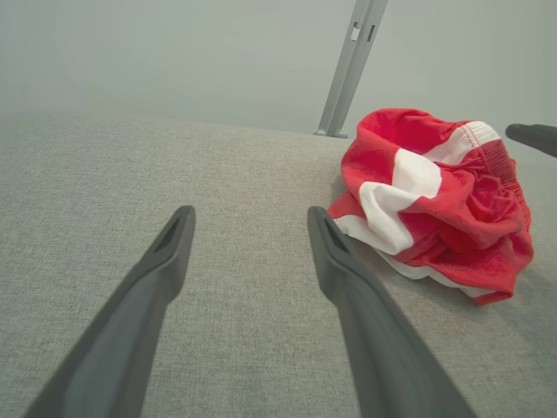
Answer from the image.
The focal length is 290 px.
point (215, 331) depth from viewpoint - 6.6 inches
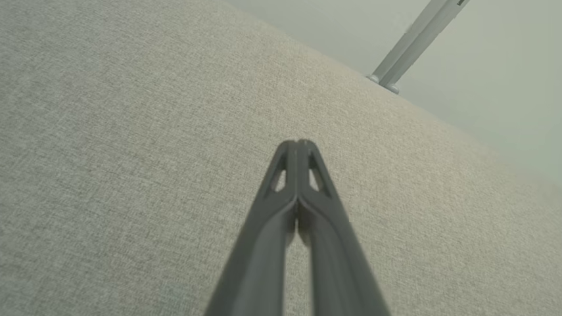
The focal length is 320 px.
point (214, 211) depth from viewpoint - 7.3 inches
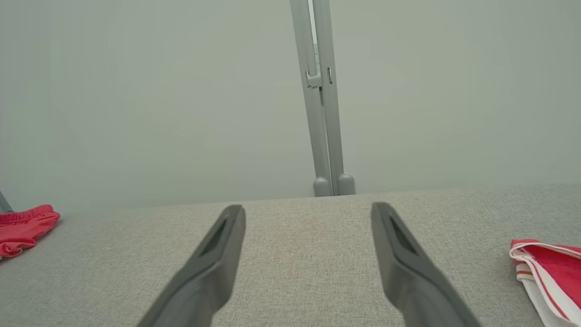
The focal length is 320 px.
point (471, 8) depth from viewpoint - 21.8 inches
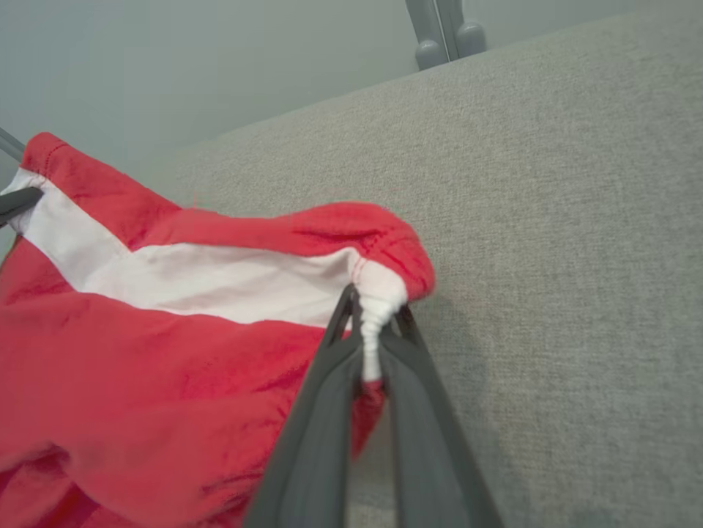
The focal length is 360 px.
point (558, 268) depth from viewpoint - 5.4 inches
